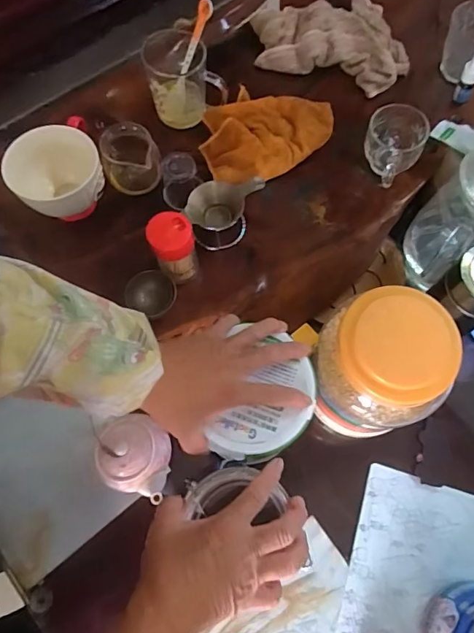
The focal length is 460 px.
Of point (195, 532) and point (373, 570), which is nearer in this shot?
point (195, 532)

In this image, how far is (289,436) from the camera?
418 millimetres

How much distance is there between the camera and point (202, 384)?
15.09 inches

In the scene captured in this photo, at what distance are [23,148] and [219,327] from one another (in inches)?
13.86

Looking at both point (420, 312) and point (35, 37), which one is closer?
point (420, 312)

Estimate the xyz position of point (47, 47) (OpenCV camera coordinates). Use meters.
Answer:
(-0.487, -0.697, 1.199)

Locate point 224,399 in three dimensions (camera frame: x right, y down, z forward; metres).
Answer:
(-0.010, 0.070, 0.391)

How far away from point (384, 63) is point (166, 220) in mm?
428

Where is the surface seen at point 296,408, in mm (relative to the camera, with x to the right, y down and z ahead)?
(56, 85, 425)

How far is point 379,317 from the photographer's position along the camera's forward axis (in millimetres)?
445

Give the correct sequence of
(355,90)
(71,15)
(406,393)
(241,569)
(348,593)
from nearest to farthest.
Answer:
(241,569)
(406,393)
(348,593)
(355,90)
(71,15)

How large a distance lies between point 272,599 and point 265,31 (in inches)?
30.07

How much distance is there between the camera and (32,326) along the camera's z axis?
0.305 metres

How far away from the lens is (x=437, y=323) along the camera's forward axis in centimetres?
43.2

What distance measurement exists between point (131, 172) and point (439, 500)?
0.586 meters

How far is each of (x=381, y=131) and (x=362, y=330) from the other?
12.88 inches

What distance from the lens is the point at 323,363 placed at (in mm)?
510

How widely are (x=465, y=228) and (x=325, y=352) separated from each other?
21.5cm

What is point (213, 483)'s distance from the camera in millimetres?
413

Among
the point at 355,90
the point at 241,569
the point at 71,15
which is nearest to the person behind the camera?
the point at 241,569

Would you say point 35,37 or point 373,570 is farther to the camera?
point 35,37

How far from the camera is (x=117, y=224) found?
64.1 centimetres

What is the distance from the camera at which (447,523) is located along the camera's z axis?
569mm
